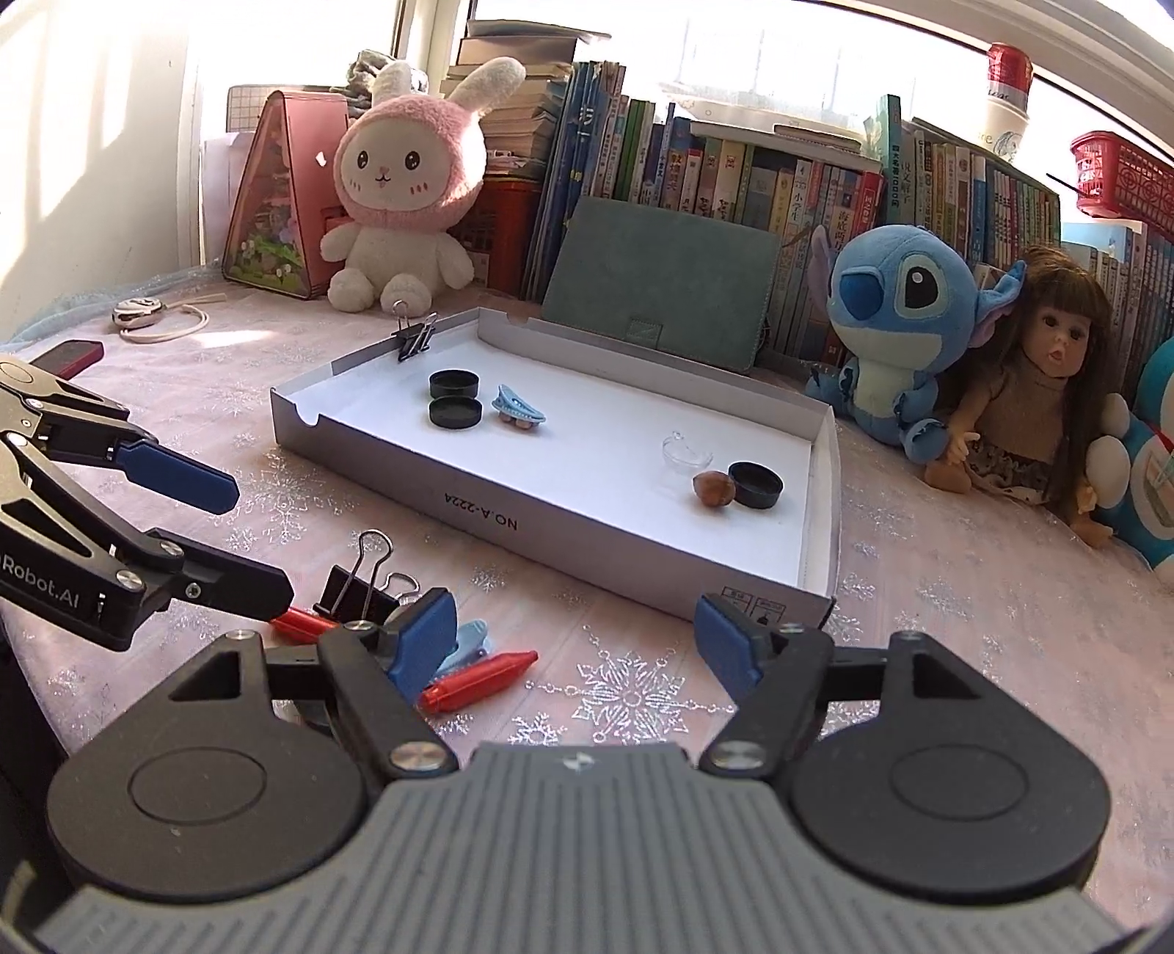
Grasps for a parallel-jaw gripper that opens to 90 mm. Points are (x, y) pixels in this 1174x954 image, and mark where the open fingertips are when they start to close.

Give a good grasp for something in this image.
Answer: [[690, 482], [732, 519]]

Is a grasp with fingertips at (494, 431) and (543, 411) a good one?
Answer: Yes

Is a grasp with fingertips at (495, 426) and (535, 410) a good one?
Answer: Yes

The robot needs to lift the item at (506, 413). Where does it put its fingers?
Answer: [[479, 425], [553, 413]]

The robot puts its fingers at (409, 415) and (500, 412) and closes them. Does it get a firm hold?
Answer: No

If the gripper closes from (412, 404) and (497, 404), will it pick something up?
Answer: No

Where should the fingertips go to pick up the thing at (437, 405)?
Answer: [[414, 400], [495, 397]]

